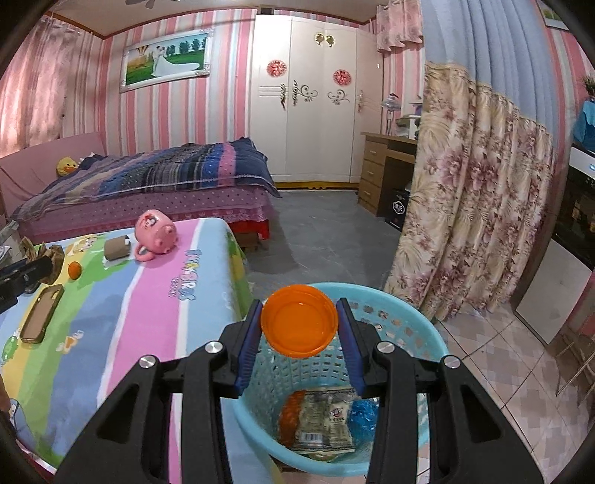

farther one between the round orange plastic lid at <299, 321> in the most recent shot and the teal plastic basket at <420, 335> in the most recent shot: the teal plastic basket
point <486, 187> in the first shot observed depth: 54.1 cm
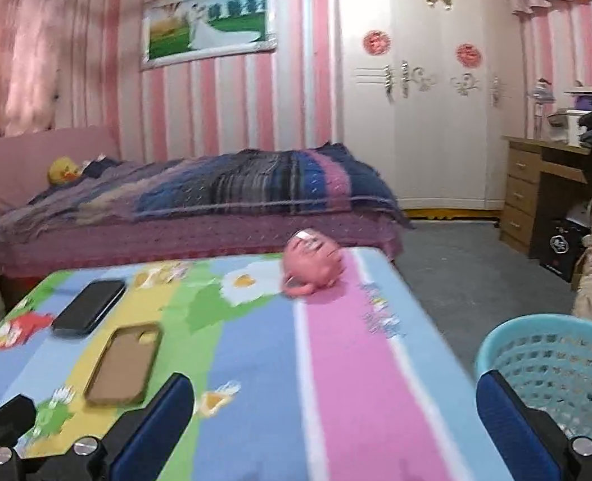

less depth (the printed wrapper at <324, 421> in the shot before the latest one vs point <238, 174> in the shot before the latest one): the printed wrapper at <324, 421> in the shot before the latest one
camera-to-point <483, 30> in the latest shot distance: 216.1 cm
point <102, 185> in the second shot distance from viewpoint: 189.9 cm
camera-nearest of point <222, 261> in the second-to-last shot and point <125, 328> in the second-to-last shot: point <125, 328> in the second-to-last shot
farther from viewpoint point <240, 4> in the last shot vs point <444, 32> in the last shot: point <240, 4> in the last shot
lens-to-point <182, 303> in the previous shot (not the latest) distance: 28.6 cm
